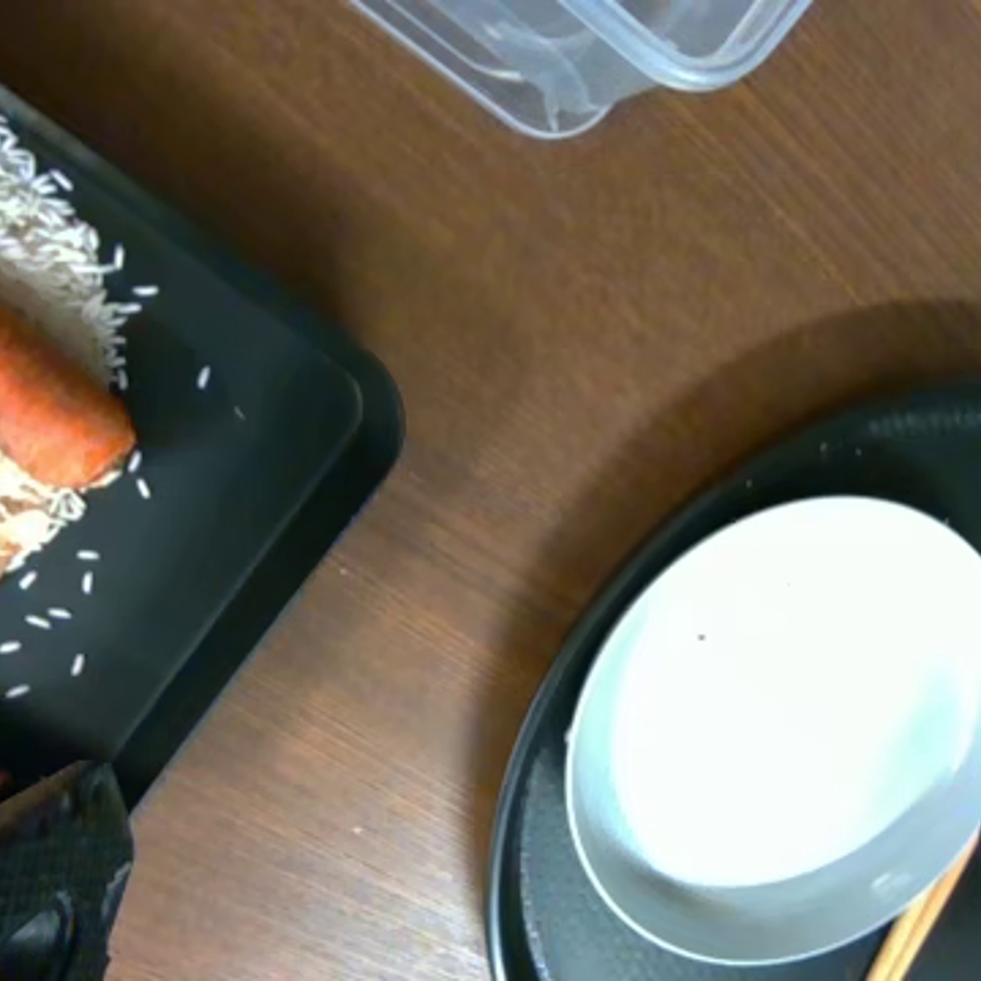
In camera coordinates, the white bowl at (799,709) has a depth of 34.3 centimetres.
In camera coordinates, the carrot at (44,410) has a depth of 22.7 centimetres.
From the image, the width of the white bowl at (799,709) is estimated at 19.0 centimetres.
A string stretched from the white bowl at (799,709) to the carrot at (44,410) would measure 27.5 centimetres.
